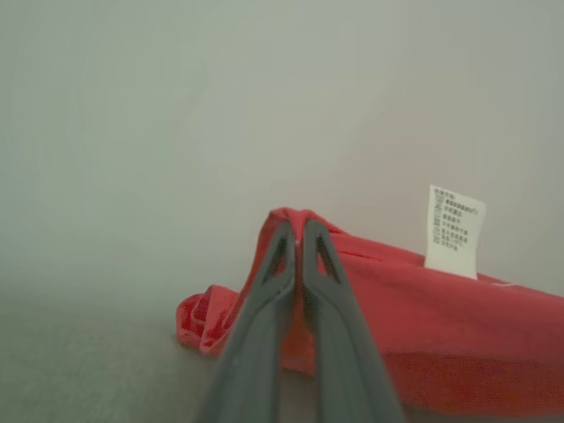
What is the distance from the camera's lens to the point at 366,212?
34.6cm

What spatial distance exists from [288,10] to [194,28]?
0.08 metres

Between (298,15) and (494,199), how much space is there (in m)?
0.28

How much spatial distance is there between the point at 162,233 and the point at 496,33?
361 millimetres

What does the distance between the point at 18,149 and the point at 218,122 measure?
0.518 ft

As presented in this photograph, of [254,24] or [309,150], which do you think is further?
[309,150]

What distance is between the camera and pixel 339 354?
0.07 metres

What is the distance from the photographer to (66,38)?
0.26 metres

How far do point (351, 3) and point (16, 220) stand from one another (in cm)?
33.2

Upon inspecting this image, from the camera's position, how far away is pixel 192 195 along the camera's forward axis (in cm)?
31.0

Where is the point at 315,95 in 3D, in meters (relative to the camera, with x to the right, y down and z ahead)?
(0.030, -0.101, 0.301)

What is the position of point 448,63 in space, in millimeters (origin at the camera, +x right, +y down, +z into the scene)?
(154, -137, 313)

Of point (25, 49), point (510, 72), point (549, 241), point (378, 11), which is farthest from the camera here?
point (549, 241)

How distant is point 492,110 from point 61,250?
1.404 ft

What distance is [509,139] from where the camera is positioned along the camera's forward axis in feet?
1.15

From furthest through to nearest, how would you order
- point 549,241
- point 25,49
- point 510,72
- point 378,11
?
1. point 549,241
2. point 510,72
3. point 378,11
4. point 25,49

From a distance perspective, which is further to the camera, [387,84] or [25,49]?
[387,84]

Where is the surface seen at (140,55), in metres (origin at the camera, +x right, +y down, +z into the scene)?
(-0.108, -0.119, 0.268)

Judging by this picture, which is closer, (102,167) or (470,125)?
(102,167)

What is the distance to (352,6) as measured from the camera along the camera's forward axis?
28.4cm

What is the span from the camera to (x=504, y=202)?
1.231 ft

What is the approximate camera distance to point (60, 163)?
282mm

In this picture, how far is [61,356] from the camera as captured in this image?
18.2 cm
